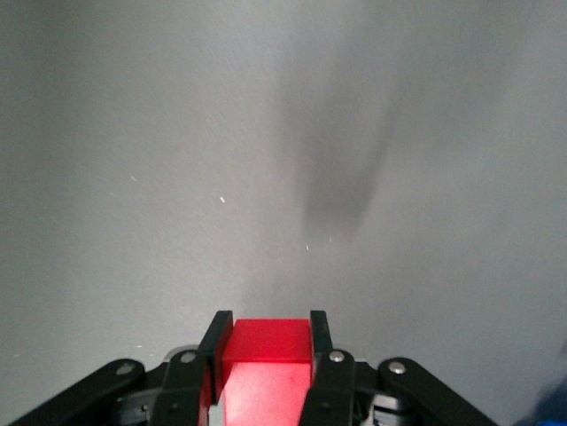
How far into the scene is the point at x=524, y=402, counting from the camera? Around 28.2 cm
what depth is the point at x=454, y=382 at Around 27.8 cm
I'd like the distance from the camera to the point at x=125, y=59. Around 21.5 cm
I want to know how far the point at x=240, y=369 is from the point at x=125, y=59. Around 19.7 cm
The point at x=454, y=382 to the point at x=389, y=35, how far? Around 26.7 cm
